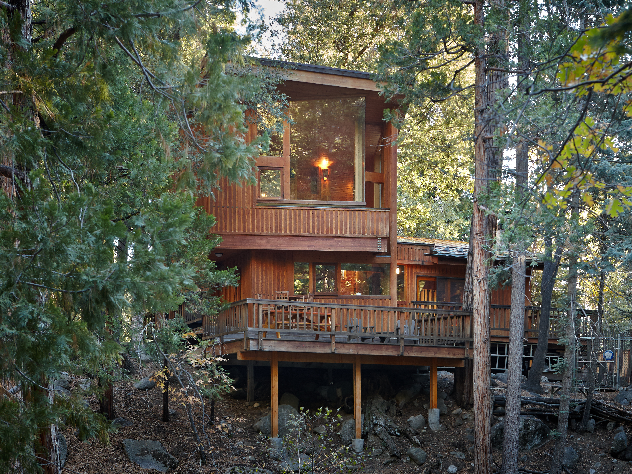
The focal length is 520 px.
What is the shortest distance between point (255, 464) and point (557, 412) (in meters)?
7.68

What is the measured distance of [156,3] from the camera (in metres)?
5.66

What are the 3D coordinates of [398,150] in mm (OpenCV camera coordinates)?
(3705, -3873, 23123)

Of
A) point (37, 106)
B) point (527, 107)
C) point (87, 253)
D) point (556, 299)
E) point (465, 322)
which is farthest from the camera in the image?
point (556, 299)

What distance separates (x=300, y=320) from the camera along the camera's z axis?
1389 centimetres

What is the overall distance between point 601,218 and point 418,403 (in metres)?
6.74

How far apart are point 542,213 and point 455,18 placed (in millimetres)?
5056

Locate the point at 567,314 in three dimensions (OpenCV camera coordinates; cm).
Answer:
(643, 198, 1313)

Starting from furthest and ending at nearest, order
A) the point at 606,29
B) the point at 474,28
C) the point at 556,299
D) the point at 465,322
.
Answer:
the point at 556,299 > the point at 465,322 > the point at 474,28 > the point at 606,29

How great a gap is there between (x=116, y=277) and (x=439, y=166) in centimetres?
1933

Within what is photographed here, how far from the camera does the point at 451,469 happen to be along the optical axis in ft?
37.9

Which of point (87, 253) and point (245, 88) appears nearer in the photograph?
point (87, 253)

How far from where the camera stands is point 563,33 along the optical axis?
922 centimetres

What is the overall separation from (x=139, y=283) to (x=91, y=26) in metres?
2.91

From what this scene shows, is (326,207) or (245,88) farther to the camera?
(326,207)

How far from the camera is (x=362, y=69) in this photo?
2421 centimetres

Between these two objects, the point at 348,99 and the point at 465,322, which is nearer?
the point at 465,322

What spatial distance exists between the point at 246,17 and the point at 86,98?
17.0 ft

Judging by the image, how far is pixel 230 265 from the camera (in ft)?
58.3

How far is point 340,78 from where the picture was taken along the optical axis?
14.8m

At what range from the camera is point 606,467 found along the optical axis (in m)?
11.5

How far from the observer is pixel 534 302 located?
20040mm

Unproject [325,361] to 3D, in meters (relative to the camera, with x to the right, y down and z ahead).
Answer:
(0.24, 3.11, 12.96)
